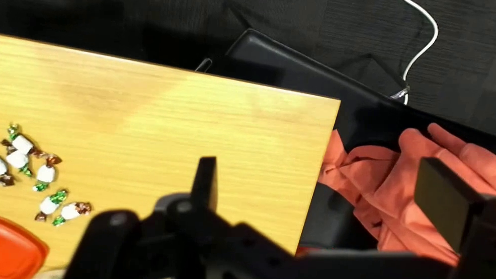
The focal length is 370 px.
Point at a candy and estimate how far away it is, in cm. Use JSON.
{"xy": [76, 209], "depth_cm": 53.0}
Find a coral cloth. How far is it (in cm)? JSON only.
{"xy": [372, 173], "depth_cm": 73.4}
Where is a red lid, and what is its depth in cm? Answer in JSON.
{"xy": [0, 253], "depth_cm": 54.5}
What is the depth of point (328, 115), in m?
0.510
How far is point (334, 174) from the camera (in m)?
0.828
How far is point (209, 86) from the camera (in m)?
0.480
